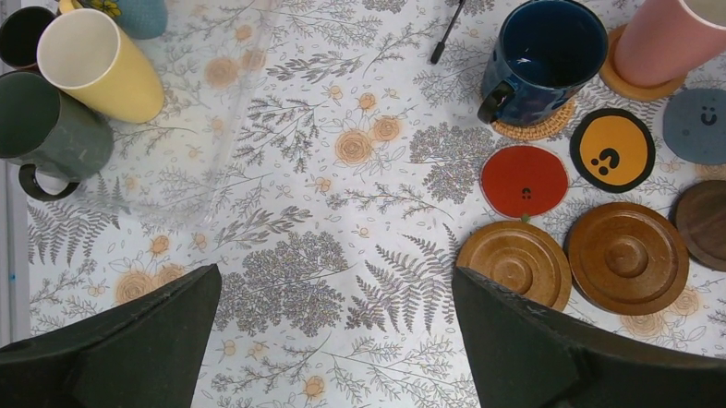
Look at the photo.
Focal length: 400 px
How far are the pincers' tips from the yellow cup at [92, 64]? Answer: Roughly 398 mm
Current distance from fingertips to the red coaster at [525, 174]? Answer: Roughly 329 mm
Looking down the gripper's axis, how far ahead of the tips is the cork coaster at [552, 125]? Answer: Roughly 265 mm
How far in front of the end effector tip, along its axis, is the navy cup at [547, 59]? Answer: Roughly 306 mm
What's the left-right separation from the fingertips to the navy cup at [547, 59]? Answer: Right: 212 mm
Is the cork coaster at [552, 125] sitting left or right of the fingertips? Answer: Right
